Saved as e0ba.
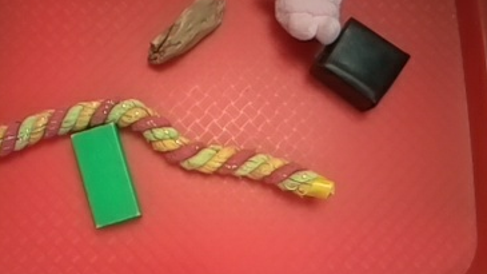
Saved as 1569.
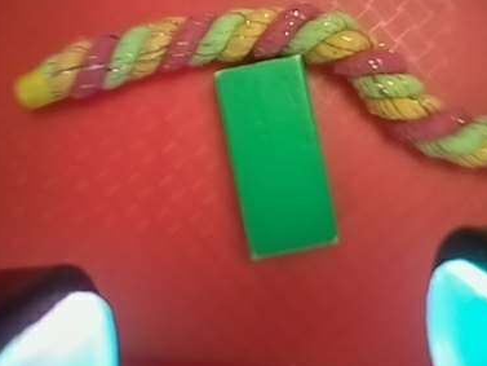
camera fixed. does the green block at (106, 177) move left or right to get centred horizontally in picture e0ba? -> right
